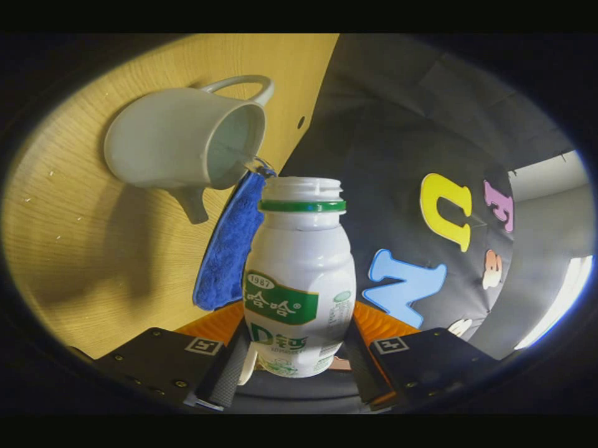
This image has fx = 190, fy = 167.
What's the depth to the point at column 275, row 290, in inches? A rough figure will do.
around 3 in
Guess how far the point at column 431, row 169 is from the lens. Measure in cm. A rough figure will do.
around 59 cm
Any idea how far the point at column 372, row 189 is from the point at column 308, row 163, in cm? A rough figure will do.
around 23 cm
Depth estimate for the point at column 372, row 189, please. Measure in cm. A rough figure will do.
around 58 cm
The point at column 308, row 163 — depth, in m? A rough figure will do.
around 0.60 m
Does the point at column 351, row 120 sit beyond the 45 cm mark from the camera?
yes
